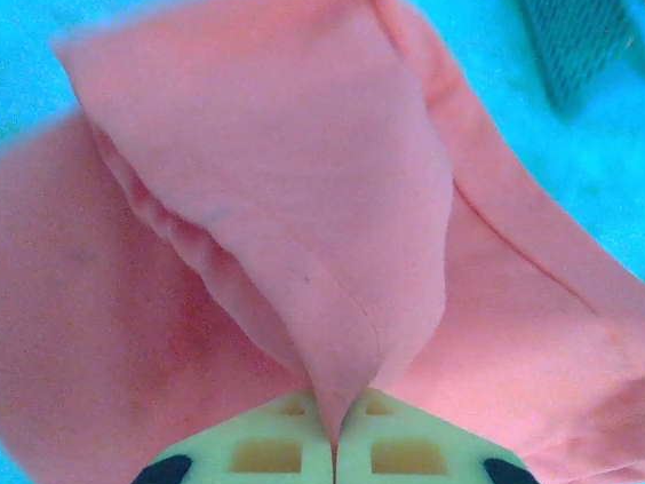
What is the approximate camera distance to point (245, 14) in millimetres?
199

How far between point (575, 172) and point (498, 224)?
24.2 cm

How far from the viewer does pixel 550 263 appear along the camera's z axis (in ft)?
0.688

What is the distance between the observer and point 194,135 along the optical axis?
0.176m

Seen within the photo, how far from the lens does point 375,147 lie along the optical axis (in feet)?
0.583

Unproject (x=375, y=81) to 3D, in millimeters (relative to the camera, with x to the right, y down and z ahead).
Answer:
(23, -70, 197)

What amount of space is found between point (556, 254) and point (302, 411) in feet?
0.584

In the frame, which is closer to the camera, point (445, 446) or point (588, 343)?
point (445, 446)

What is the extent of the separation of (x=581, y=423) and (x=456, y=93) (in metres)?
0.169

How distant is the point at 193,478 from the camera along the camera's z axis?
57mm

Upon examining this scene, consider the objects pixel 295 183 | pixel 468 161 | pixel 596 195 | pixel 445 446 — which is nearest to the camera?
pixel 445 446

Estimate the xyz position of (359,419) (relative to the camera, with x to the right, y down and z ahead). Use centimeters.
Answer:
(0.6, 2.9, 7.4)

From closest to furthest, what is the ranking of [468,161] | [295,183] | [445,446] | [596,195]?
1. [445,446]
2. [295,183]
3. [468,161]
4. [596,195]

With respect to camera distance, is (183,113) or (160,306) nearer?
(183,113)

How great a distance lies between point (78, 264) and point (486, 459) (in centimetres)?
20.1

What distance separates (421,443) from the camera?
7.0 cm

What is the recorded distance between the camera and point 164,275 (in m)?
0.215

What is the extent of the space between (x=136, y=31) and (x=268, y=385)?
16.4 cm

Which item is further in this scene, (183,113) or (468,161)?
(468,161)

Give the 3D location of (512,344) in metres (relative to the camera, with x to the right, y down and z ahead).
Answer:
(0.084, 0.046, 0.197)

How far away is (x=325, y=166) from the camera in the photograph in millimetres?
169

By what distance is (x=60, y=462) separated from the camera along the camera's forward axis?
0.183 meters

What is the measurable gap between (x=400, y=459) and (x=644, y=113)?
46.0 cm
